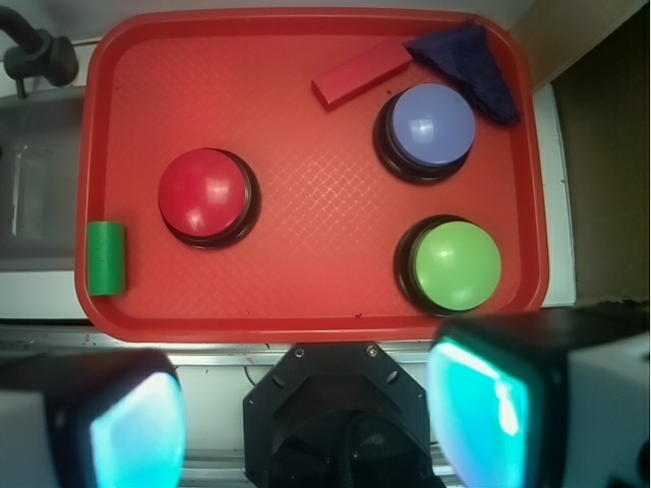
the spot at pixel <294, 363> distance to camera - 10.1 inches
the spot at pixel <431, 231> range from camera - 10.3 inches
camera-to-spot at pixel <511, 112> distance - 11.4 inches
